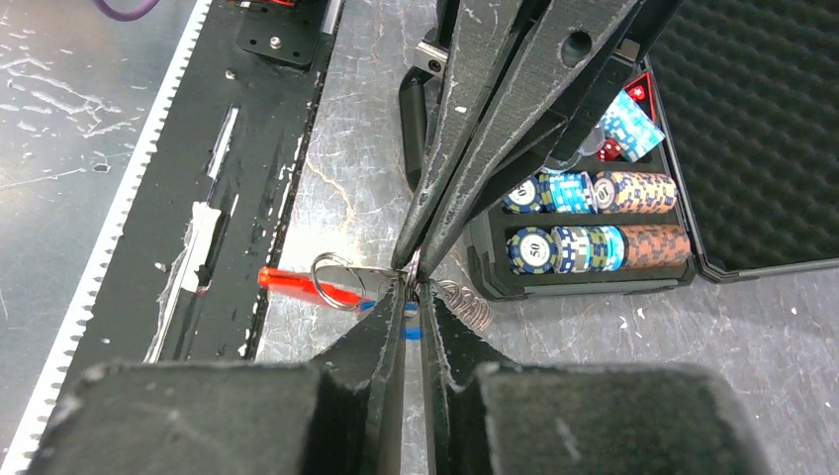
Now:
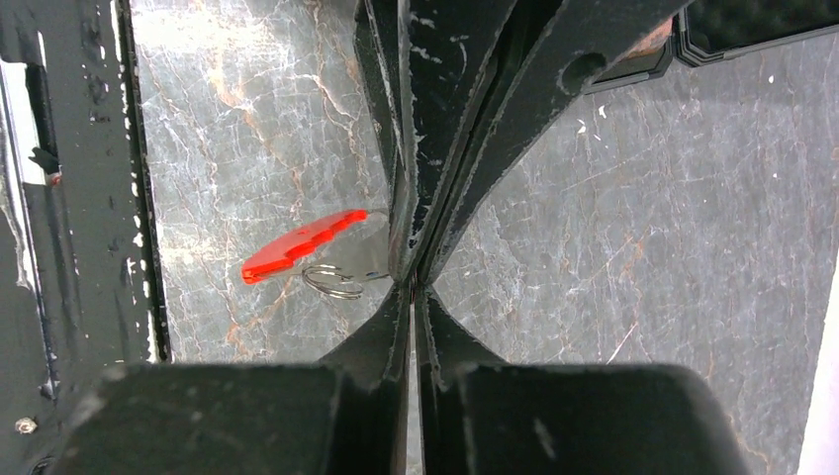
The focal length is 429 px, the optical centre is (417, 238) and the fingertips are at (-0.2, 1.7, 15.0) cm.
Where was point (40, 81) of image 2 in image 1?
[223, 223]
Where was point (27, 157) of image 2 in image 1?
[192, 270]
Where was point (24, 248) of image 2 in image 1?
[159, 338]
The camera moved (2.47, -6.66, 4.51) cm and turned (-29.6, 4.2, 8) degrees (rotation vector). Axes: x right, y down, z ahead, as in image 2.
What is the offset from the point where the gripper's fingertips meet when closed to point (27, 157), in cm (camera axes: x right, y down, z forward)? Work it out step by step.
Match in image 1: (192, 270)
Lens distortion: small
Without the rotation = (192, 270) rotated by (29.6, -4.2, -8) degrees = (119, 72)
Parallax in x = 119 - 27 = 92 px
Pixels from centre = 119 - 417 = -298 px
Depth = (focal length * move right - pixels from centre * move ahead) / parallax = (429 * 2.47 - (-298) * 4.51) / 92 = (1059.63 - (-1343.98)) / 92 = 2403.61 / 92 = 26.1 cm
Right of the camera ≈ -24.0 cm
Down from the camera ≈ -5.0 cm
From the fingertips = (right, down, depth) - fingertips = (-24.0, -5.0, 26.1) - (-0.2, 1.7, 15.0) = (-23.8, -6.7, 11.1) cm
Between the fingers? no
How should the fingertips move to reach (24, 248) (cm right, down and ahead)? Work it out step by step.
Match in image 1: (159, 338)
Lens distortion: small
Without the rotation = (159, 338) rotated by (29.6, -4.2, -8) degrees = (117, 151)
Parallax in y = 151 - 248 = -97 px
Pixels from centre = 151 - 238 = -87 px
Depth = (focal length * move down - pixels from centre * move ahead) / parallax = (429 * (-6.66) - (-87) * 4.51) / (-97) = (-2857.14 - (-392.37)) / (-97) = -2464.77 / (-97) = 25.4 cm
Right of the camera ≈ -23.5 cm
Down from the camera ≈ 0.6 cm
From the fingertips = (right, down, depth) - fingertips = (-23.5, 0.6, 25.4) - (-0.2, 1.7, 15.0) = (-23.3, -1.1, 10.4) cm
Between the fingers? no
